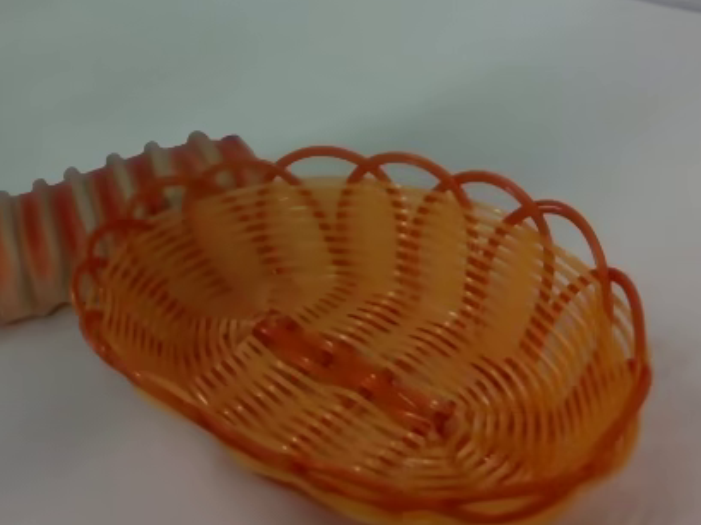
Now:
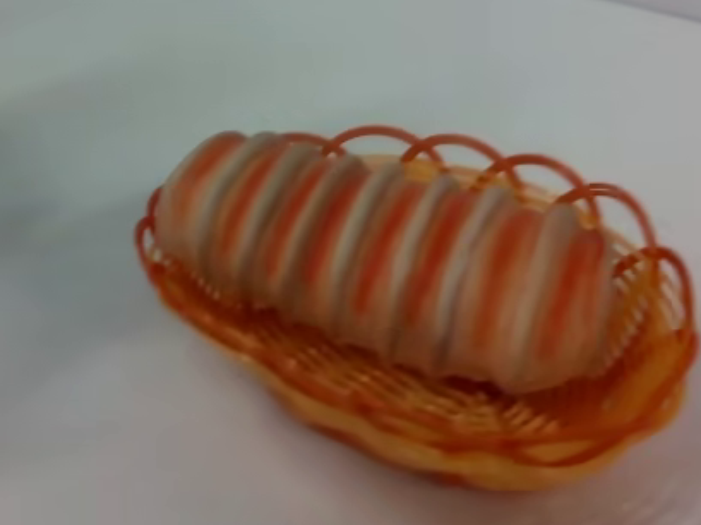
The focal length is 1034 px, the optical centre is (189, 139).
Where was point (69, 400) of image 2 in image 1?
[11, 459]
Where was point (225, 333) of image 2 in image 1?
[160, 389]
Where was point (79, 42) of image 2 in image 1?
[29, 61]
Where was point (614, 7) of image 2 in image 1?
out of view
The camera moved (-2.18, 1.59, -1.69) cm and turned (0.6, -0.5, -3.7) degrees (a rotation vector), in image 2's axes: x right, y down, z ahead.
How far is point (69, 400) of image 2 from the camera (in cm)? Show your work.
Same point in image 1: (11, 459)
Lens distortion: small
Without the rotation = (11, 459) rotated by (-0.6, 0.5, 3.7) degrees = (-1, 458)
Shift in x = -1 - 69 = -70 px
Pixels from centre = -1 - 189 = -190 px
Depth = (focal length * move right - pixels from centre * move ahead) / shift = (1034 * (-2.18) - (-190) * (-1.69)) / (-70) = (-2254.12 - 321.1) / (-70) = -2575.22 / (-70) = 36.8 cm
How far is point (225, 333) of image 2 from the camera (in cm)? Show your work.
Same point in image 1: (160, 389)
Lens distortion: small
Without the rotation = (160, 389) rotated by (-0.6, 0.5, 3.7) degrees = (153, 398)
Shift in x = 153 - 225 = -72 px
Pixels from centre = 153 - 189 = -36 px
Depth = (focal length * move right - pixels from centre * move ahead) / shift = (1034 * (-2.18) - (-36) * (-1.69)) / (-72) = (-2254.12 - 60.84) / (-72) = -2314.96 / (-72) = 32.2 cm
